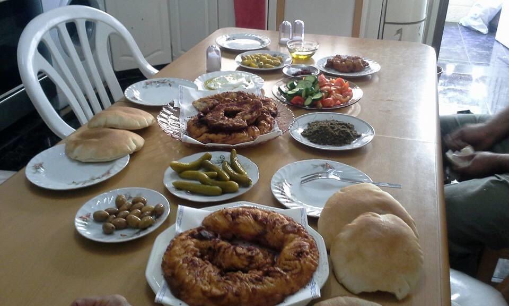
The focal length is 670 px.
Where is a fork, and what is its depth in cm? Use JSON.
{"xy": [339, 178], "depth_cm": 126.7}
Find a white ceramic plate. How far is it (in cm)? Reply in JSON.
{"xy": [68, 170], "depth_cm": 128.4}
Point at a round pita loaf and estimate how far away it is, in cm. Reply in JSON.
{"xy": [357, 207], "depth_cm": 110.5}
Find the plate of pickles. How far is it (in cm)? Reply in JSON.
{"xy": [210, 176], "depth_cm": 123.9}
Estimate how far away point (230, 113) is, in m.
1.46
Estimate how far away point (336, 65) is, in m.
1.83
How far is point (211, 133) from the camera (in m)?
1.38
